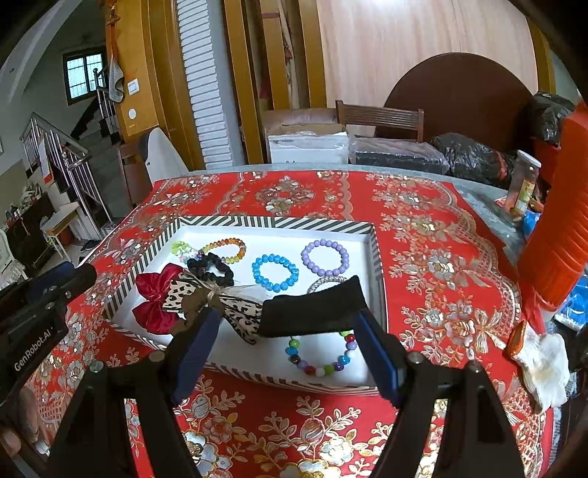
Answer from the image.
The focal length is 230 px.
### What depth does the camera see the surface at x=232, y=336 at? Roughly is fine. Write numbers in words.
Twenty-three centimetres.

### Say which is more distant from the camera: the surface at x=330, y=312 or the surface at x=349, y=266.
The surface at x=349, y=266.

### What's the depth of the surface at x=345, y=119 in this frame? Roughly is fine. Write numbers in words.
Seventy-nine centimetres.

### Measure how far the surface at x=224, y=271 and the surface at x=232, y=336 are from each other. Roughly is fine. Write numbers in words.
Nine centimetres.

